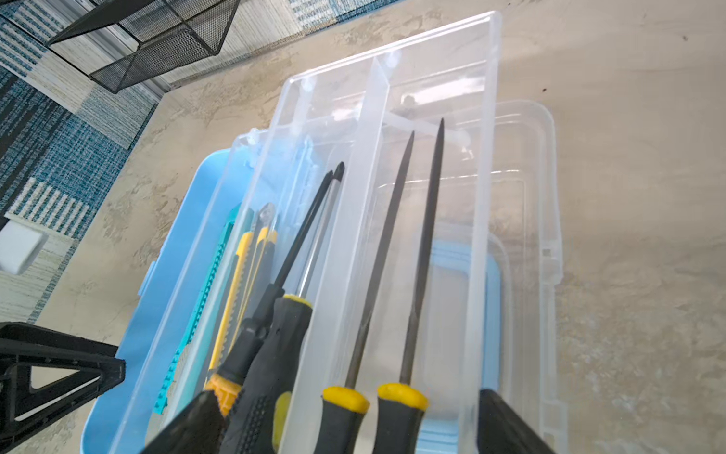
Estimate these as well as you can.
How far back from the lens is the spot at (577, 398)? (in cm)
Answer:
18.3 centimetres.
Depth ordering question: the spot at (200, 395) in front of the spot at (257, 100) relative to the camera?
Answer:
Yes.
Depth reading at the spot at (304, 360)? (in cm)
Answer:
13.2 centimetres.
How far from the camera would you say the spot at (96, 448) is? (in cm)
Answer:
22.5 centimetres.
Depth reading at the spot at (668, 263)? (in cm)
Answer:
19.1 centimetres.
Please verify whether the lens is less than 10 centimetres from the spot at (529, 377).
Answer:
No.
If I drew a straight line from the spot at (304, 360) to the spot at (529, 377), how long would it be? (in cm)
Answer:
14.0 centimetres.
